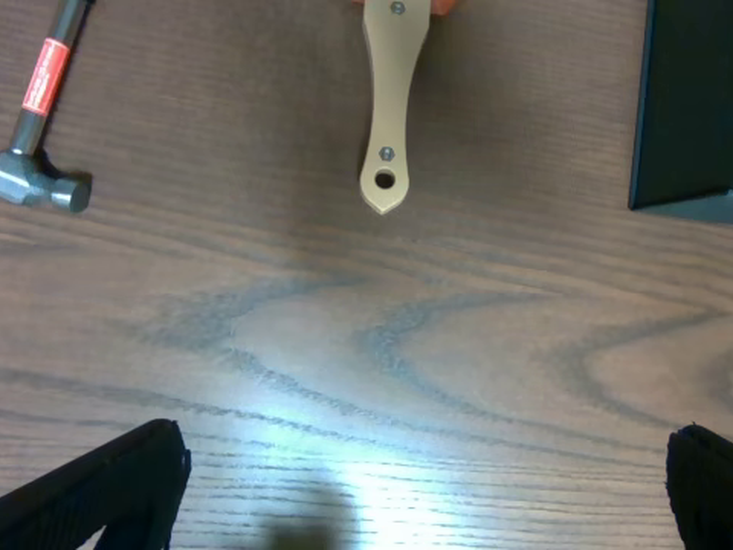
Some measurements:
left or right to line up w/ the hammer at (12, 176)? Going by the photo, left.
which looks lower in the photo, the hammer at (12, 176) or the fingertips In the photo, the fingertips appear lower than the hammer at (12, 176).
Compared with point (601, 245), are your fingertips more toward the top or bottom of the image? The fingertips are nearer the bottom of the image than point (601, 245).
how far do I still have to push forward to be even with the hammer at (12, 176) 0.152 m from the fingertips.
